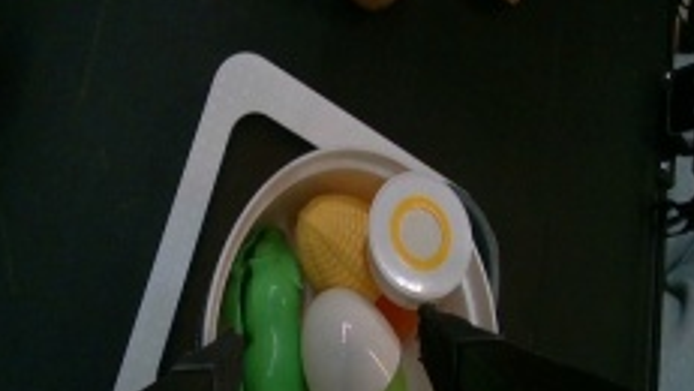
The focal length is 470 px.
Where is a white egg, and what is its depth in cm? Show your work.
Pixel: (353, 353)
Edge pixels: (304, 354), (398, 354)
Span in the image = 398 − 304 = 94 px
Actual span ≈ 3.7 cm
Depth = focal length × actual span / span in the image = 470 × 3.7 / 94 = 18.5 cm
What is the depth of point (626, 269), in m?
0.334
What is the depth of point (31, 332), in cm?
21.4
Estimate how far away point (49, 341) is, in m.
0.215
